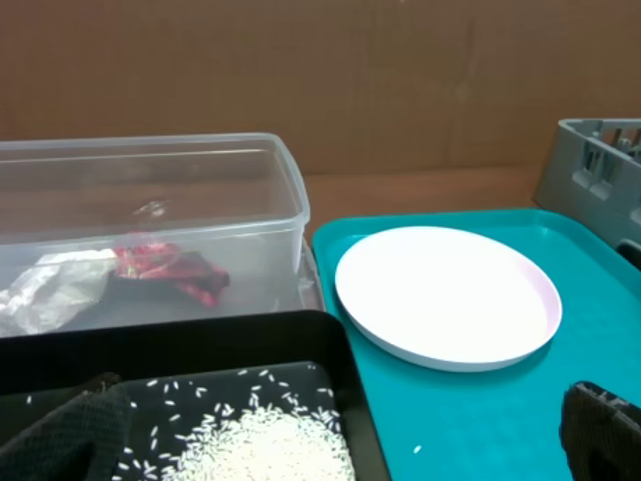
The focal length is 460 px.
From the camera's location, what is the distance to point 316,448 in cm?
27.0

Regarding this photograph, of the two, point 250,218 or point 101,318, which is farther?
point 250,218

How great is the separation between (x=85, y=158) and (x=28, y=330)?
6.78 inches

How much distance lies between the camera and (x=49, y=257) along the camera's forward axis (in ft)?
0.962

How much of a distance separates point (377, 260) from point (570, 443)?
0.329 meters

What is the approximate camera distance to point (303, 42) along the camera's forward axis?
544mm

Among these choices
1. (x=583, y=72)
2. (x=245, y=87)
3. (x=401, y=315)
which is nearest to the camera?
(x=401, y=315)

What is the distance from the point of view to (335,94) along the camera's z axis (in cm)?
58.1

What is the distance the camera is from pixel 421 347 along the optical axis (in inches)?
13.17

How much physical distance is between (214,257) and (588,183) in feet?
1.371

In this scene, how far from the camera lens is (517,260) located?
1.342ft

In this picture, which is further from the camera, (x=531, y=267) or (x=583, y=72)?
(x=583, y=72)

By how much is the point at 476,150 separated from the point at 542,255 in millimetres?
248

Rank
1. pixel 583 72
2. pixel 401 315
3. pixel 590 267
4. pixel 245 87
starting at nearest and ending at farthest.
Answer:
pixel 401 315, pixel 590 267, pixel 245 87, pixel 583 72

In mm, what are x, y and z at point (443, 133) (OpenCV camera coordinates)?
(174, -151, 632)

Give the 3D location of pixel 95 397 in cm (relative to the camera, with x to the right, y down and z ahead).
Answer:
(-4.1, 2.9, 8.6)

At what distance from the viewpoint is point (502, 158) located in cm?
66.8

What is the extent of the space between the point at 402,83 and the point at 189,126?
0.914ft

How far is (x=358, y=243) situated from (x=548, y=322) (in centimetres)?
17.5

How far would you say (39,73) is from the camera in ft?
1.713

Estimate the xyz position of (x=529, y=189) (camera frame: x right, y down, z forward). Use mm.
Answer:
(288, -70, 604)

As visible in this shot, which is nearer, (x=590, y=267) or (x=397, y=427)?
(x=397, y=427)

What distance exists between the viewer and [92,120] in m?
0.557
